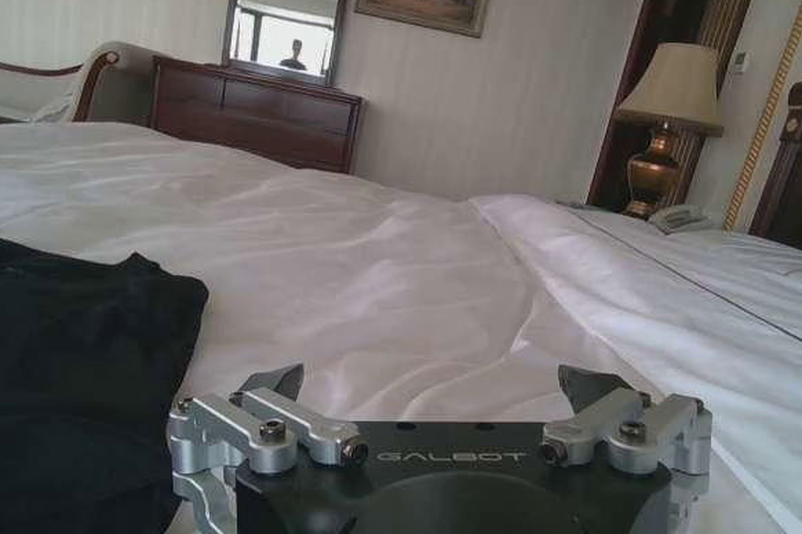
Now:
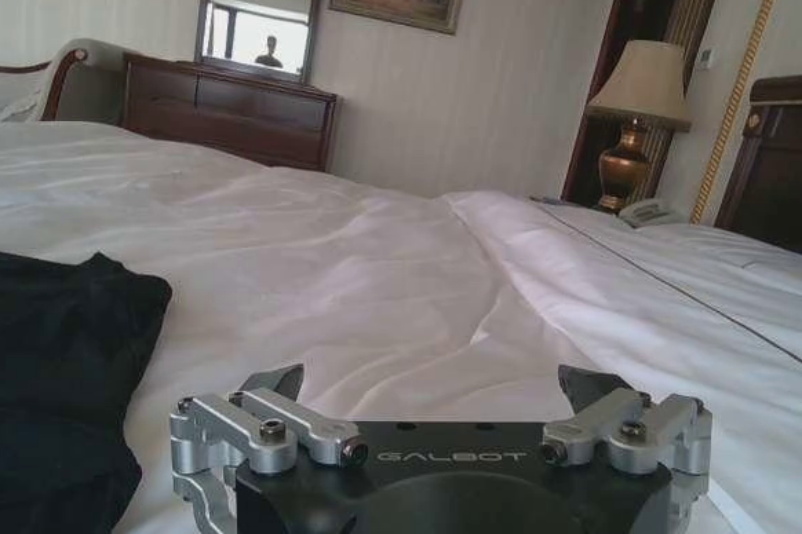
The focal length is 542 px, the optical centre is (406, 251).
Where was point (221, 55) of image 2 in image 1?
[246, 58]
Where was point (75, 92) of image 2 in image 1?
[105, 94]
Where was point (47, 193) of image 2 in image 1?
[83, 192]
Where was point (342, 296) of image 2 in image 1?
[377, 300]
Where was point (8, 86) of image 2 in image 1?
[42, 88]
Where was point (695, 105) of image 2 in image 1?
[728, 109]
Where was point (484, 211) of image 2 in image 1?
[513, 215]
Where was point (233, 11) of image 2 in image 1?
[259, 15]
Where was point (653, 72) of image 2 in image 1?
[685, 75]
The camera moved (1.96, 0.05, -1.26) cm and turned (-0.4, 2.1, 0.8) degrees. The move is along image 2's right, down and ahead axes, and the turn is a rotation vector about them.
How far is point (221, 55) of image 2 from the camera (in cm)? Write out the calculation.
Match in image 1: (246, 58)
Lens distortion: small
Without the rotation = (246, 58) rotated by (0.4, -2.1, -0.8) degrees = (221, 54)
Parallax in y = 54 − 55 = -1 px, too small to triangulate
Estimated depth ≈ 332.7 cm
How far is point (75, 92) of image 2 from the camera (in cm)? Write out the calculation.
Match in image 1: (105, 94)
Lens distortion: small
Without the rotation = (105, 94) rotated by (0.4, -2.1, -0.8) degrees = (76, 91)
Parallax in x = 76 − 75 = 1 px, too small to triangulate
Estimated depth ≈ 277.0 cm
